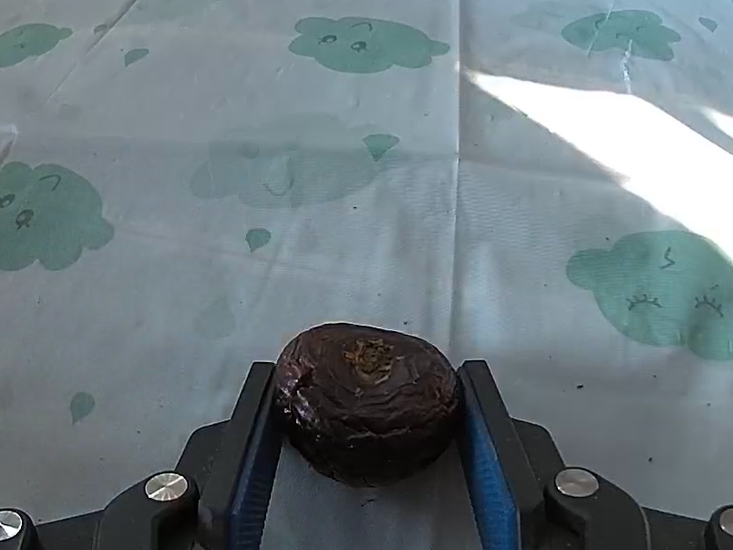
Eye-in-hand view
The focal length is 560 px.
* **estimated width of the wrinkled dark fruit:** 4 cm.
* **the wrinkled dark fruit z-depth:** 10 cm.
